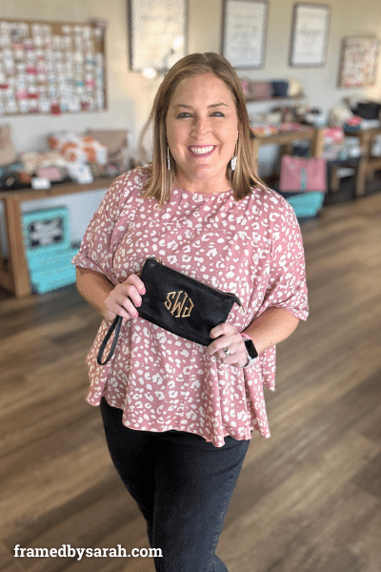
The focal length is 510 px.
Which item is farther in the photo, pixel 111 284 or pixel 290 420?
pixel 290 420

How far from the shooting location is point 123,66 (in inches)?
167

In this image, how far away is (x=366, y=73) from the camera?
7027mm

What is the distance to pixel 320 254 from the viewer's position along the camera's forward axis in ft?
14.9

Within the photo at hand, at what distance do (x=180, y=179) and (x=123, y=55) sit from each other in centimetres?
341

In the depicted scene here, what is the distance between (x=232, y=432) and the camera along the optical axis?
1.19 meters

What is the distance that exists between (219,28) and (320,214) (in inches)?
85.5

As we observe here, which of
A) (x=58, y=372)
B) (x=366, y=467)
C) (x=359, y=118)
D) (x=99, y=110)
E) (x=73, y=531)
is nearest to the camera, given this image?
(x=73, y=531)

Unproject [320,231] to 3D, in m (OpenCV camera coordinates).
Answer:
(1.30, -0.55, 5.11)

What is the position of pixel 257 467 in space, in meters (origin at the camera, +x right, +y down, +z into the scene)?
(0.28, 0.76, 2.13)

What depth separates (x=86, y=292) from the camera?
4.39 ft

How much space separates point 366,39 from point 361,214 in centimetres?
268

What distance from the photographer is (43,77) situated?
3814 millimetres

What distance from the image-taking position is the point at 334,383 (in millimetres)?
2723

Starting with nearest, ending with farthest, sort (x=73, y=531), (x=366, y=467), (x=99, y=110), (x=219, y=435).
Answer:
(x=219, y=435) → (x=73, y=531) → (x=366, y=467) → (x=99, y=110)

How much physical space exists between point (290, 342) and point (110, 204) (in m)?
2.09

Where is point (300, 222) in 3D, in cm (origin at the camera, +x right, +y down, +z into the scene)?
(117, -67, 543)

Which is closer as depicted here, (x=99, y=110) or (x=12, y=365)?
(x=12, y=365)

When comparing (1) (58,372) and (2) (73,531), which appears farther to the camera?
(1) (58,372)

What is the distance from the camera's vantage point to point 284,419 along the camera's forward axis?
8.00ft

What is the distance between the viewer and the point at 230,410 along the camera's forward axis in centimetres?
119

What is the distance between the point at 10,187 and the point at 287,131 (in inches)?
127

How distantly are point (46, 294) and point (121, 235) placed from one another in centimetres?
258
